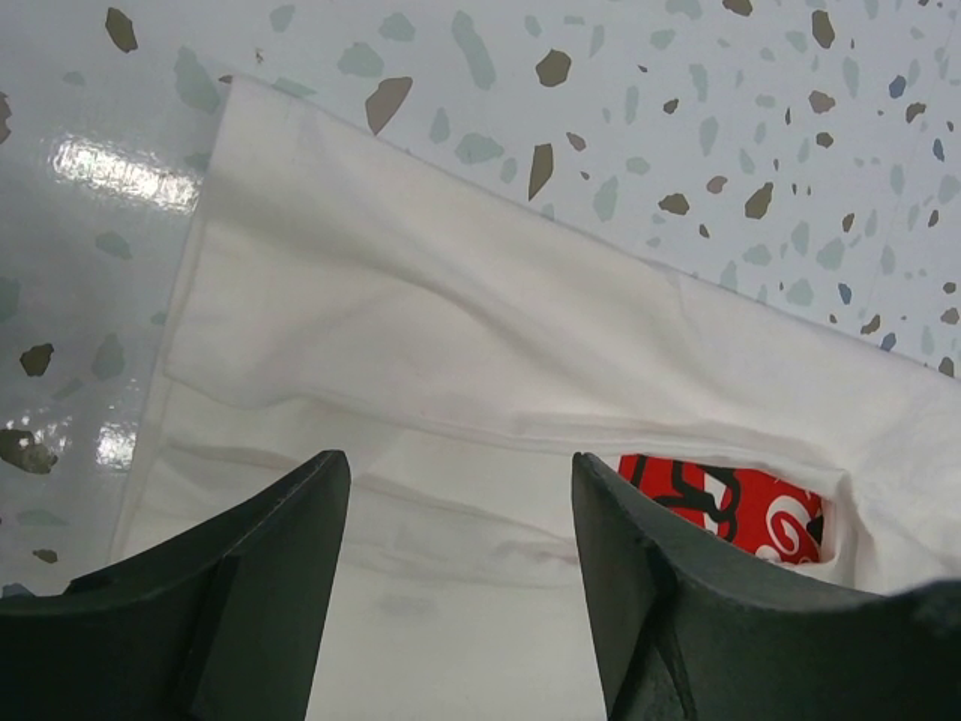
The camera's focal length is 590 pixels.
Are my finger tips less than 6.9 in off from the white cloth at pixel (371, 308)? Return a boolean. true
